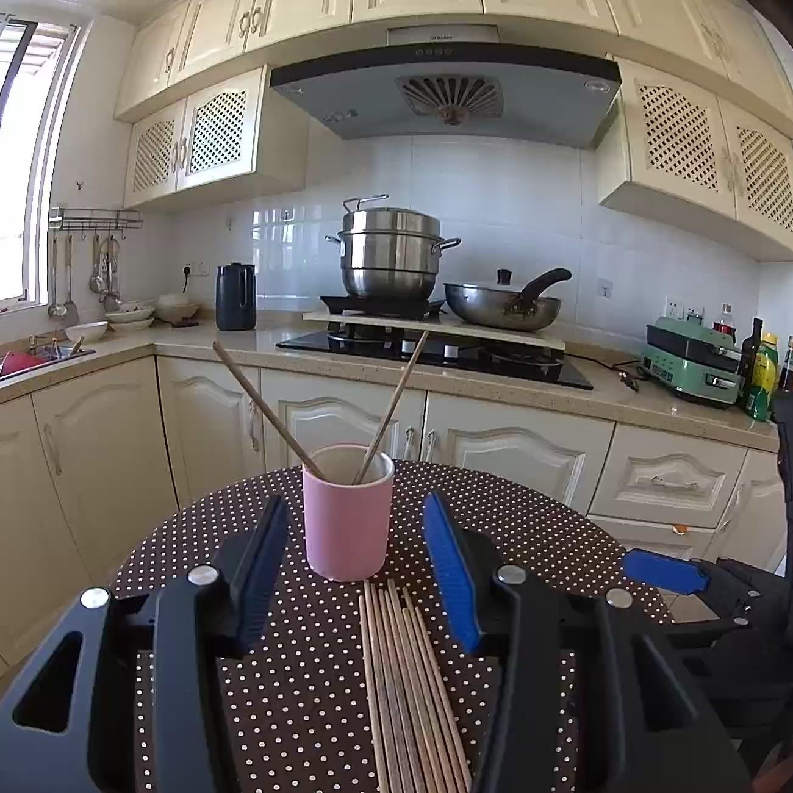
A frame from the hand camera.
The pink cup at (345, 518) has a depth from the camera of 12.1 inches.
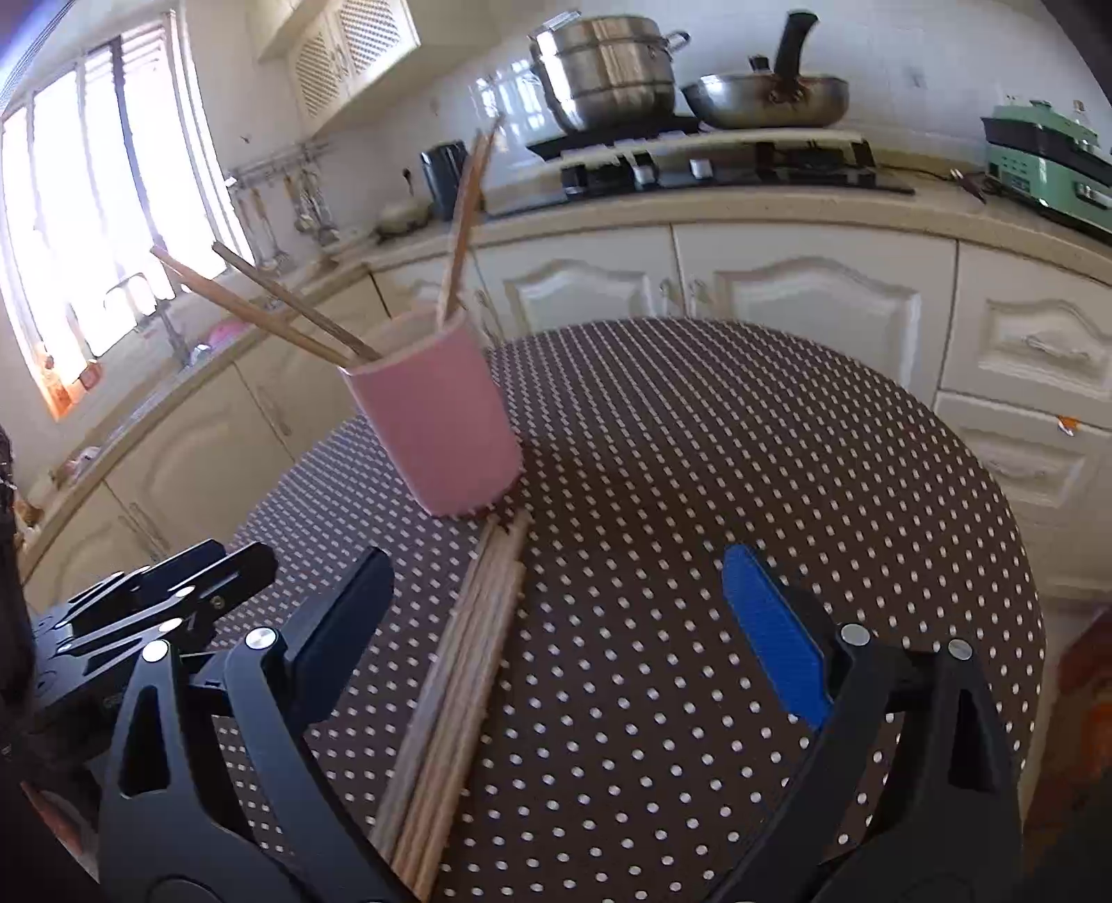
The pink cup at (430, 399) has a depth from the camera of 8.6 inches.
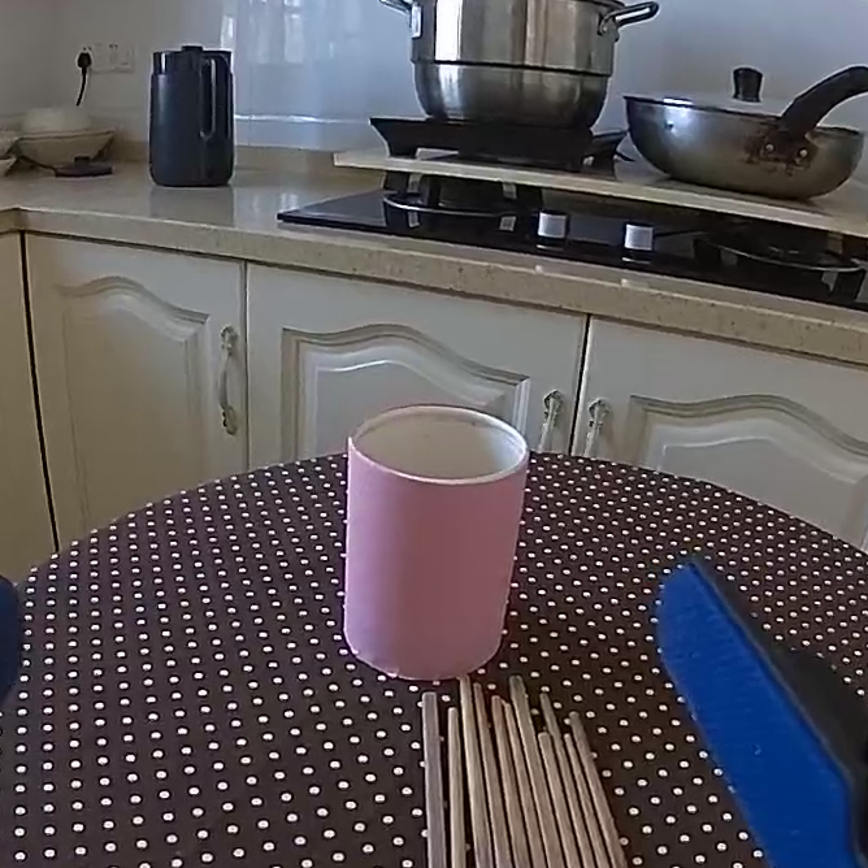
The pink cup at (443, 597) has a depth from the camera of 13.5 inches.
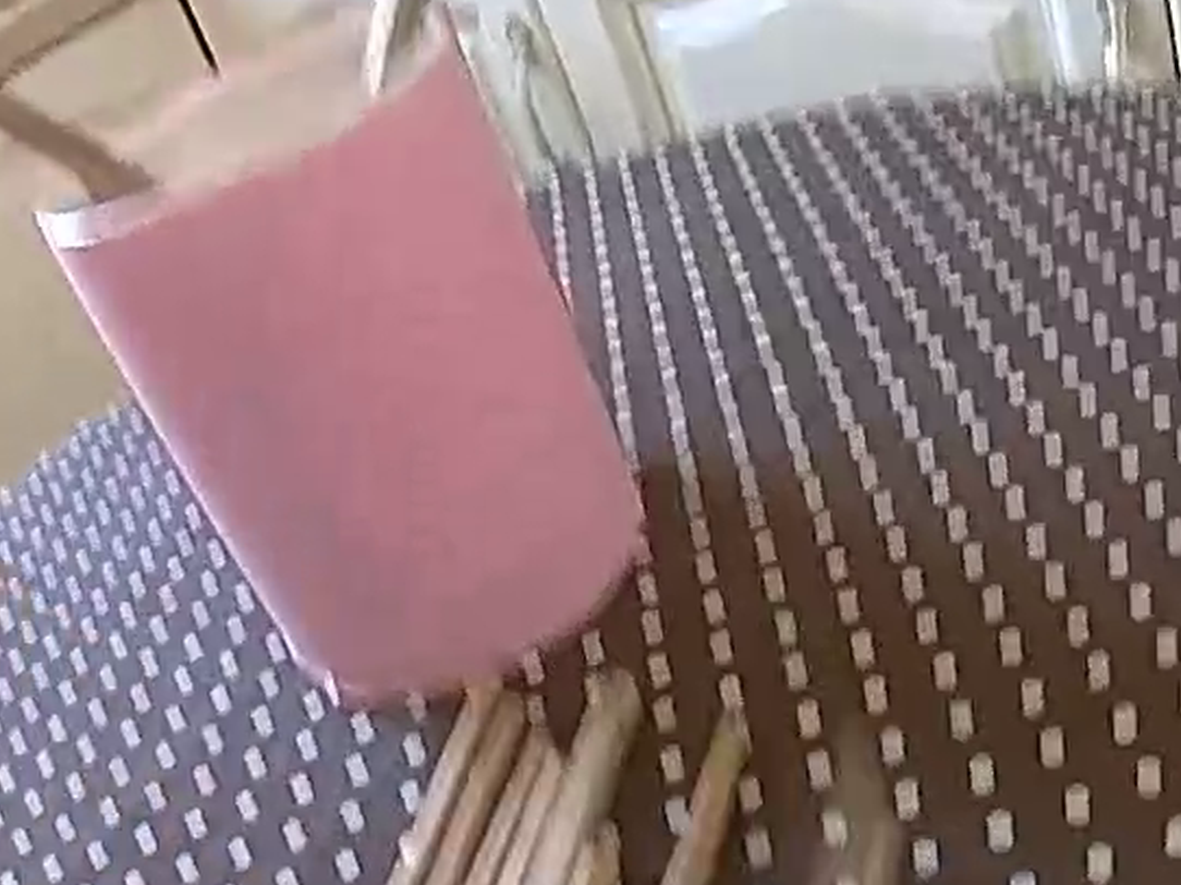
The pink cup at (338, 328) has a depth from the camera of 8.3 inches.
